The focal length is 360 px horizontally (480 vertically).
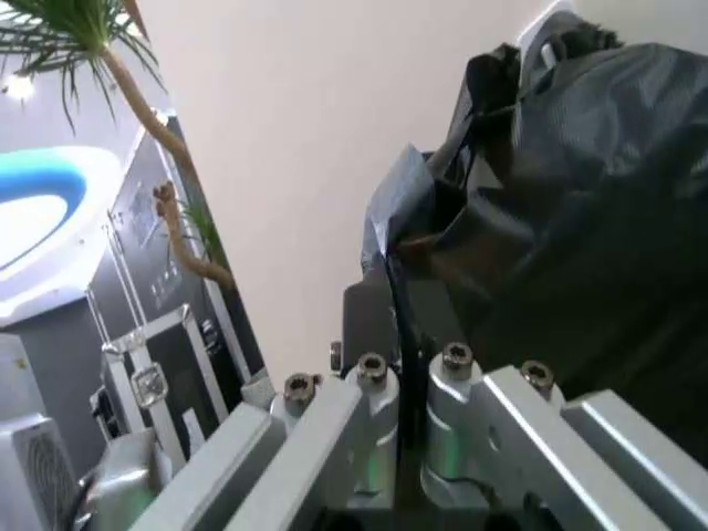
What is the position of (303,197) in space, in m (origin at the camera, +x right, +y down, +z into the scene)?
(-0.071, -0.081, 0.549)

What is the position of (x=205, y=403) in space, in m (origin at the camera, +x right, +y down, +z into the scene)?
(-0.412, 0.287, 1.017)

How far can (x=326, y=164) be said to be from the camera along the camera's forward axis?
0.507m

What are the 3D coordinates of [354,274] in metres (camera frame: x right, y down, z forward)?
(0.006, 0.007, 0.517)

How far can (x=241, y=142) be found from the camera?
0.610 meters

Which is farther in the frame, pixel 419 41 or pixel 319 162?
pixel 319 162

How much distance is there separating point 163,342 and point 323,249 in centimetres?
69.3

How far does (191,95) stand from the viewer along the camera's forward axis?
0.672 metres

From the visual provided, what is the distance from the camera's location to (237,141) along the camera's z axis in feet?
2.020

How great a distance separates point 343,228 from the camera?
0.512 meters

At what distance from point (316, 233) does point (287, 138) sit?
117 mm

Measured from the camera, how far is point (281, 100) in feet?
1.751

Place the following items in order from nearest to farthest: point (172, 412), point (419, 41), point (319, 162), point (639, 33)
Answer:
point (639, 33) < point (419, 41) < point (319, 162) < point (172, 412)

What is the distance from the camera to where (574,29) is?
28.2 centimetres

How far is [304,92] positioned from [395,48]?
0.150 meters

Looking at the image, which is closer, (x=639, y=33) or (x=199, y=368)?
(x=639, y=33)

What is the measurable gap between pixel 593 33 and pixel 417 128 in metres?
0.177

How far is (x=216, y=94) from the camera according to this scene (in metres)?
0.626

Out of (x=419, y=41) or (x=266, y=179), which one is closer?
(x=419, y=41)

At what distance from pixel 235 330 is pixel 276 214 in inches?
32.47

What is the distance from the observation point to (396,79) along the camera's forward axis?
0.415 meters

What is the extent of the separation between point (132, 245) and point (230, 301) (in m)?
0.799

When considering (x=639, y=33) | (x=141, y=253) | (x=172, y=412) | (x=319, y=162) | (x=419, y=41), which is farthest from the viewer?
(x=141, y=253)
